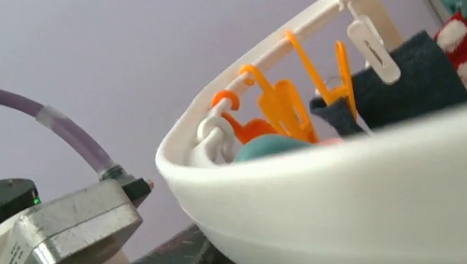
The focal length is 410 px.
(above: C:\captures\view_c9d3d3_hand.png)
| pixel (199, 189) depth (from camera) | 8.5cm |
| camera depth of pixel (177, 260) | 7.9cm |
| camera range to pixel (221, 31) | 55.6cm |
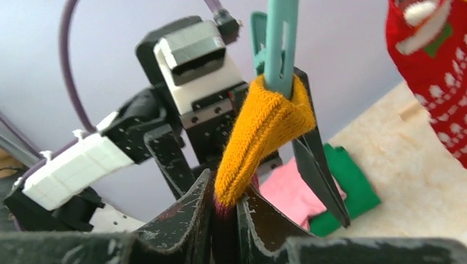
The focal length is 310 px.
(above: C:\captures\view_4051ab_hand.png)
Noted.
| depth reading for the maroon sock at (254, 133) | 11.1cm |
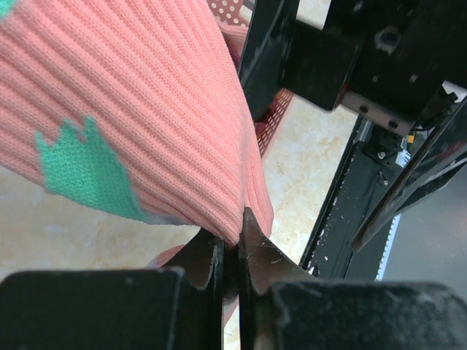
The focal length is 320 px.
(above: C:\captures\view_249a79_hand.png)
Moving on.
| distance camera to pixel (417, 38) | 15.4cm |
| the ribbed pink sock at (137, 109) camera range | 8.0cm |
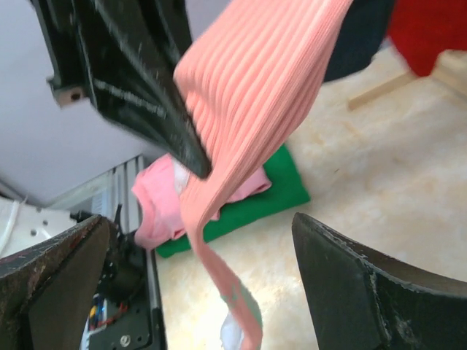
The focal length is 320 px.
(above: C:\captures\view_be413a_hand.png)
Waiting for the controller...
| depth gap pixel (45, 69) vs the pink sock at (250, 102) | 41.6cm |
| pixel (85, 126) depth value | 62.1cm |
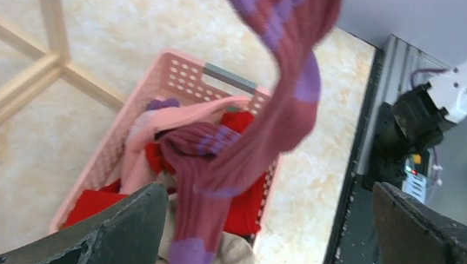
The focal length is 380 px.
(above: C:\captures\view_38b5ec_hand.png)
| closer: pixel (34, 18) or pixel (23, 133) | Pixel (23, 133) |
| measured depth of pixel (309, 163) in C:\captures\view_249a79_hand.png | 54.0cm |
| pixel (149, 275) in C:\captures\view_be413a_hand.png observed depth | 48.7cm |
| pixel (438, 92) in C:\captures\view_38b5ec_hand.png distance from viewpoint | 51.1cm |
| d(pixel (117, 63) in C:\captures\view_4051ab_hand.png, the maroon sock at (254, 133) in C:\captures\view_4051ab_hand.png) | 64.2cm |
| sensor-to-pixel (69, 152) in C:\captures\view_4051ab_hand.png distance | 39.5cm |
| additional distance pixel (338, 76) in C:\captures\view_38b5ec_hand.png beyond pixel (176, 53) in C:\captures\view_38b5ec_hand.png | 18.3cm |
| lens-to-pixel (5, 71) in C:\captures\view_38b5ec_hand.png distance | 55.7cm |
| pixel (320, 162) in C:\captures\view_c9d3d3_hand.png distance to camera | 6.1cm |
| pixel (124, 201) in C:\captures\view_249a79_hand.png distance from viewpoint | 9.3cm |
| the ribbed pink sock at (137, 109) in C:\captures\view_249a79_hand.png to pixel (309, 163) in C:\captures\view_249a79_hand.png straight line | 48.4cm |
